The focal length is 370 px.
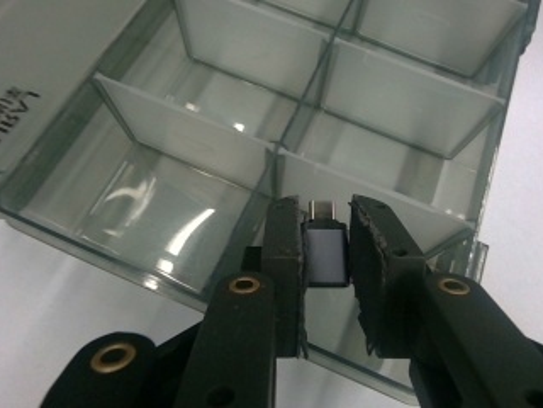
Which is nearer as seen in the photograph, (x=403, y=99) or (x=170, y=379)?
(x=170, y=379)

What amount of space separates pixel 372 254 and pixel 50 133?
10.4 centimetres

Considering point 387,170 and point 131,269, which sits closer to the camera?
point 131,269

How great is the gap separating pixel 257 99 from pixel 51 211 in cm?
9.5

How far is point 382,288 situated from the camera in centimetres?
7.0

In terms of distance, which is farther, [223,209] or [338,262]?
[223,209]

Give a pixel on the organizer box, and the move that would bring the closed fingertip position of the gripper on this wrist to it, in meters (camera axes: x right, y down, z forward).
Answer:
[214,160], offset (-0.038, -0.024, 0.028)

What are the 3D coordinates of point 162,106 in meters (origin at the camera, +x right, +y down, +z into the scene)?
(-0.034, -0.031, 0.118)

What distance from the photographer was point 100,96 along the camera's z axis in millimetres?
126

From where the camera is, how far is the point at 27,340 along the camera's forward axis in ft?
0.436

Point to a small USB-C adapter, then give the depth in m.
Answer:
(324, 254), 0.090 m

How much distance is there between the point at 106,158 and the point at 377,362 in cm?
13.2

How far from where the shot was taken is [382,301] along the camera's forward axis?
0.071 meters

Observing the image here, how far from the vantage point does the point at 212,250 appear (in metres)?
0.143

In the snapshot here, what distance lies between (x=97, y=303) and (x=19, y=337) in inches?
1.07

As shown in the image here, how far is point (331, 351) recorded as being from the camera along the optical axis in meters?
0.132

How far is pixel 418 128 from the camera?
148mm

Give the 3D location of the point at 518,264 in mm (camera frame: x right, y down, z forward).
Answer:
(101, 25, 144)

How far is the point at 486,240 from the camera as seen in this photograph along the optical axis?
0.485 ft
